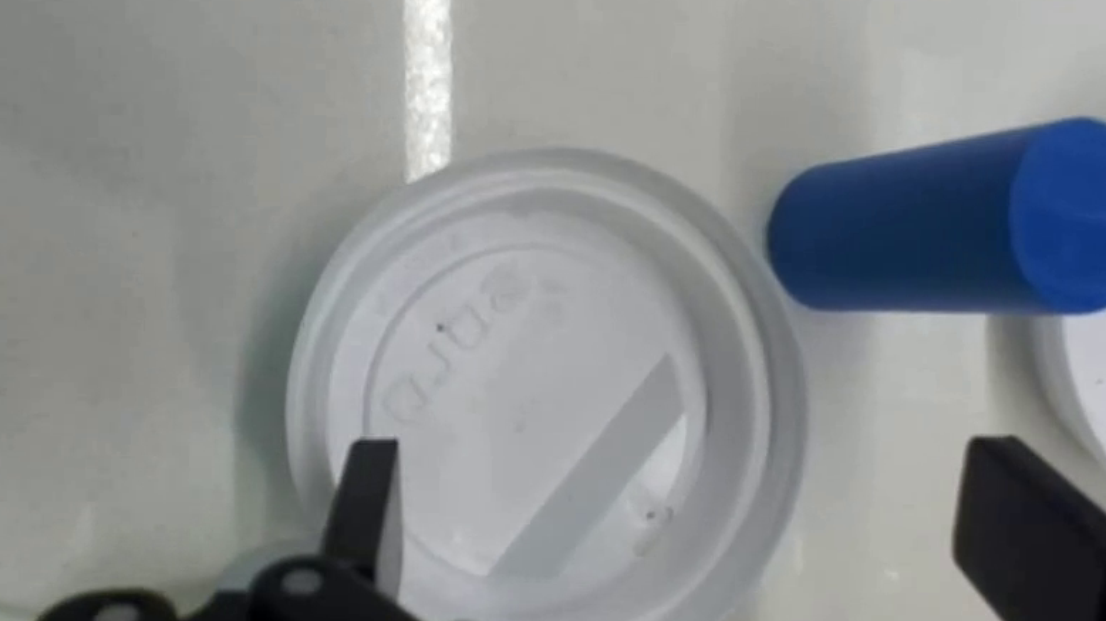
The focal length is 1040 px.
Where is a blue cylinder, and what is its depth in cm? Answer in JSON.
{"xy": [992, 222], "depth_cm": 15.4}
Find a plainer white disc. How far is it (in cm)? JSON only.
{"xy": [545, 328], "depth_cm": 19.1}
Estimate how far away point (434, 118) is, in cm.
18.4
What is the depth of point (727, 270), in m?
0.193
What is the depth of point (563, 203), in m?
0.185
